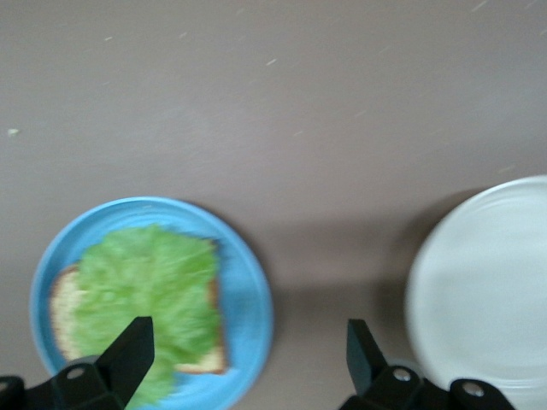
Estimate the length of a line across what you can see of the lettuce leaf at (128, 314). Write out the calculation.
Actual size ≈ 11.6 cm
Opposite edges: (75, 310), (219, 321)
Size in the image = sqrt((219 - 75)^2 + (321 - 310)^2) = 144 px
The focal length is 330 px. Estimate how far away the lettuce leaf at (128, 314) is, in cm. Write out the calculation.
Distance = focal length * actual size / size in the image = 330 * 11.6 / 144 = 26.6 cm
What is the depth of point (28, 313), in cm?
29.7
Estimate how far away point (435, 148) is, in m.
0.264
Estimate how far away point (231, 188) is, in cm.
27.8
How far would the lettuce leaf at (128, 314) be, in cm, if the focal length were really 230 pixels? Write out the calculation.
Distance = focal length * actual size / size in the image = 230 * 11.6 / 144 = 18.5 cm
